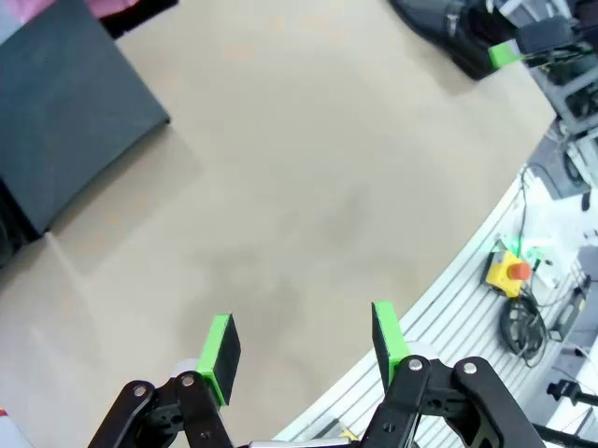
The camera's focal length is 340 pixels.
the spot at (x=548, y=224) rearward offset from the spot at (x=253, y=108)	0.16 metres.
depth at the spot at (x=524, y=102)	0.59 metres.
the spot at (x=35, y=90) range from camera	0.29 metres.
